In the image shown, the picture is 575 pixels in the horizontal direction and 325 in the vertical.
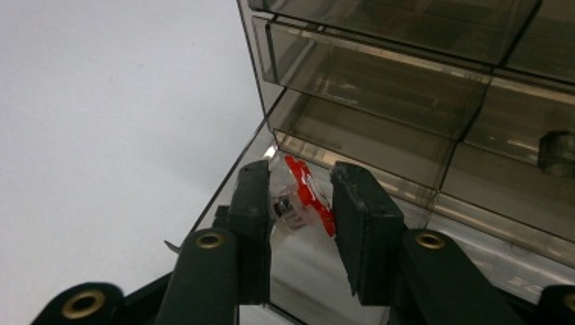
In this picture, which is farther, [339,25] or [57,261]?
[57,261]

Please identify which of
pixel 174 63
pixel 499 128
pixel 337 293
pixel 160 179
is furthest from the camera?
pixel 174 63

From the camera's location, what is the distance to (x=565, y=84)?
84 mm

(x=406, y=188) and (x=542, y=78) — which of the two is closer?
(x=542, y=78)

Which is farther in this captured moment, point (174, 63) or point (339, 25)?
point (174, 63)

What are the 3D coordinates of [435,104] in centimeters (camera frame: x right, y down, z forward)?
(4.7, -1.8, 10.8)

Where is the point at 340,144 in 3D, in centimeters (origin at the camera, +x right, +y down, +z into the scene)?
(2.6, -0.9, 16.4)

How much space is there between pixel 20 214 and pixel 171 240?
0.284ft

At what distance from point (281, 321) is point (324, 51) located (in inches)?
3.99

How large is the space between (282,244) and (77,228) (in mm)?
103

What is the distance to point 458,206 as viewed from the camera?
0.466ft

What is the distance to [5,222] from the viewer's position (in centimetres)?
16.2

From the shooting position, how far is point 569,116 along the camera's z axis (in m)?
0.089

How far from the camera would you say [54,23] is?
0.252 metres

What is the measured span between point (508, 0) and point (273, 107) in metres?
0.087

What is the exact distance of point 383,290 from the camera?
0.075 meters

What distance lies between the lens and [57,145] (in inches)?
7.33

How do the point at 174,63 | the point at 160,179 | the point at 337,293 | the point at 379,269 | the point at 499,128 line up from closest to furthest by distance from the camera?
the point at 379,269, the point at 499,128, the point at 337,293, the point at 160,179, the point at 174,63

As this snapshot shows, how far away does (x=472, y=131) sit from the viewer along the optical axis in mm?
110

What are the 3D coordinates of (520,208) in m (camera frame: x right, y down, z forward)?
(0.096, 0.019, 0.139)

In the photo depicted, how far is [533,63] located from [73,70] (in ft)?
0.818

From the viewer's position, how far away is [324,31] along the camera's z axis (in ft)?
0.353
